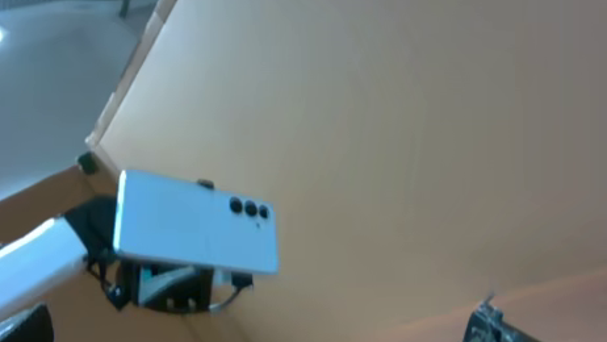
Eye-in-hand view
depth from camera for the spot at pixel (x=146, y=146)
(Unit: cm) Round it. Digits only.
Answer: 103
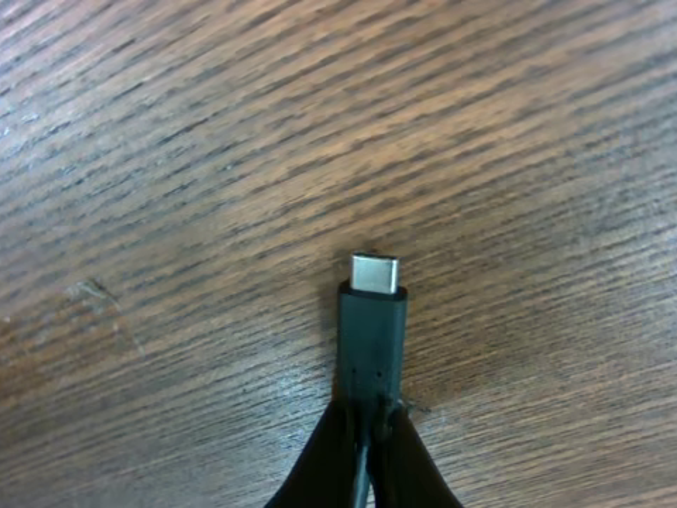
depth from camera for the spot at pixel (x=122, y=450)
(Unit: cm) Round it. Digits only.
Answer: 11
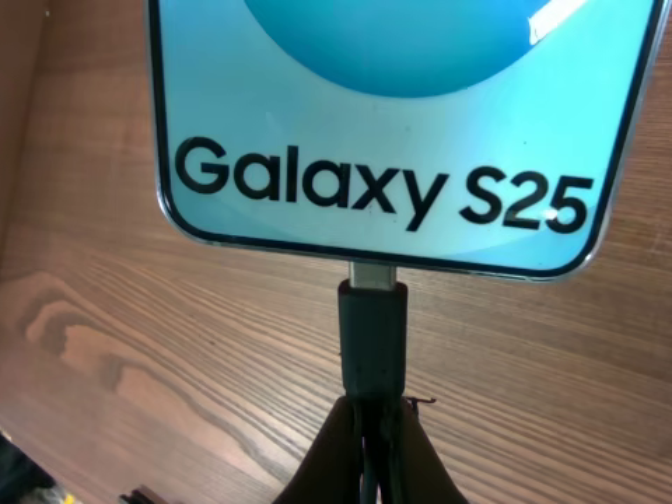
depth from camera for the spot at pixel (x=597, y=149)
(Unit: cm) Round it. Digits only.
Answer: 6
